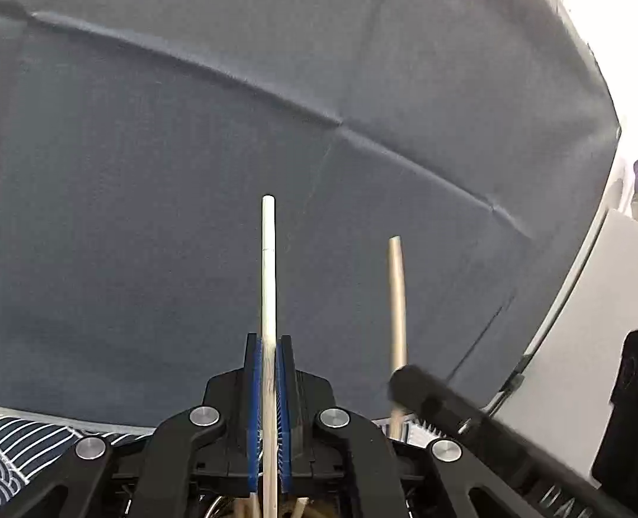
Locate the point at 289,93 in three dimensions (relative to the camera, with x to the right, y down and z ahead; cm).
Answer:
(-1.6, -10.4, 21.0)

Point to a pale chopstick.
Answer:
[268, 273]

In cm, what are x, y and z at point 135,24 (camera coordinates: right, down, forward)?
(-9.5, -13.0, 14.9)

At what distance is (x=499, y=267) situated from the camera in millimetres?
418

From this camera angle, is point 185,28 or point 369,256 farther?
point 369,256

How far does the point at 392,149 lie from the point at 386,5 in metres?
0.111

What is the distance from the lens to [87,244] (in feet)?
0.635

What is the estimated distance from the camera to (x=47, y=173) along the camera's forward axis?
162mm

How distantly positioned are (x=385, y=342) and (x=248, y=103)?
274 mm

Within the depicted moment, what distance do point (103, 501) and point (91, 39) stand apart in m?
0.207

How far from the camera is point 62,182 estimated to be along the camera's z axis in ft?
0.555

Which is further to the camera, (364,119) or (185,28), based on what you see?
(364,119)

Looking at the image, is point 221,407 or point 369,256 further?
point 369,256

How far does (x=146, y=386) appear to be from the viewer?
0.268 meters

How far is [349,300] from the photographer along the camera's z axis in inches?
12.54

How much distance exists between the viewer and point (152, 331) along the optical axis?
0.245 metres

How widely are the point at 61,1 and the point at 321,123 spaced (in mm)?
181

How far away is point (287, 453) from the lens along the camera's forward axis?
69mm
